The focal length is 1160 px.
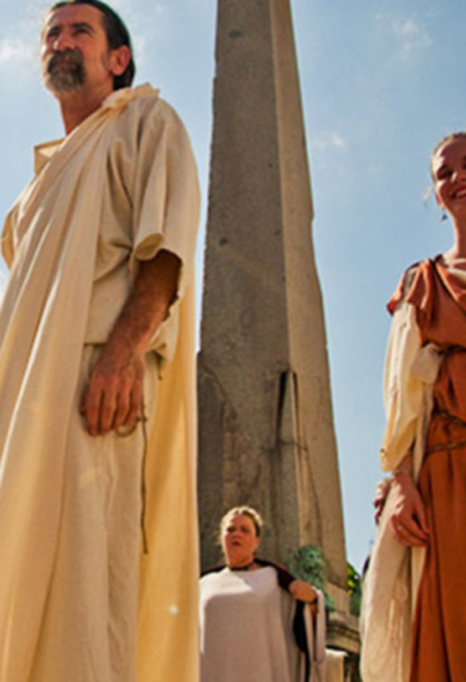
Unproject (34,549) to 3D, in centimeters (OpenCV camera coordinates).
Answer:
(-38, 40, 223)

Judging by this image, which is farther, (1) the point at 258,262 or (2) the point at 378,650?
(1) the point at 258,262

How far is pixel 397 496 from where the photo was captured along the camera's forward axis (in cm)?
337

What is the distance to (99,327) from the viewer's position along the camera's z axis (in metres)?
2.53

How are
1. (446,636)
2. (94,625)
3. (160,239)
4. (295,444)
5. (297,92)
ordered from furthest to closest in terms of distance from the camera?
1. (297,92)
2. (295,444)
3. (446,636)
4. (160,239)
5. (94,625)

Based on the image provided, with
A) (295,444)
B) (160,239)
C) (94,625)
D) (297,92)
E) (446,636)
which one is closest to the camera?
(94,625)

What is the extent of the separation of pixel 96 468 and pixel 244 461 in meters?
6.70

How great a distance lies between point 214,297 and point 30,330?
7146 millimetres

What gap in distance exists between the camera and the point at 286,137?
1007 cm

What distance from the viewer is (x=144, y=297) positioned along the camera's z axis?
8.33 ft

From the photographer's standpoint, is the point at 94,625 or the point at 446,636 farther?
the point at 446,636

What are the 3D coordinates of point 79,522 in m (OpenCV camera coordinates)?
(-0.30, 0.35, 2.25)

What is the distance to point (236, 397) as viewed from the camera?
9.24 meters

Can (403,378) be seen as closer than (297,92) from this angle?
Yes

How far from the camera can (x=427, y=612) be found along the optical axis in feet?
10.3

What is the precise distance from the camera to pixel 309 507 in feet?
29.3

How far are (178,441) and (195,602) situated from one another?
384mm

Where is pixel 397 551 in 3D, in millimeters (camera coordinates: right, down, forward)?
(481, 613, 3352)

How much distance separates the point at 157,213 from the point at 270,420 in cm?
651

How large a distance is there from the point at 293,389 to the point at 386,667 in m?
5.79

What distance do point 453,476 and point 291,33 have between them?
841 cm

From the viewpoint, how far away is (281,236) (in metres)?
9.61

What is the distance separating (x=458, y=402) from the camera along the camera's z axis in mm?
3317
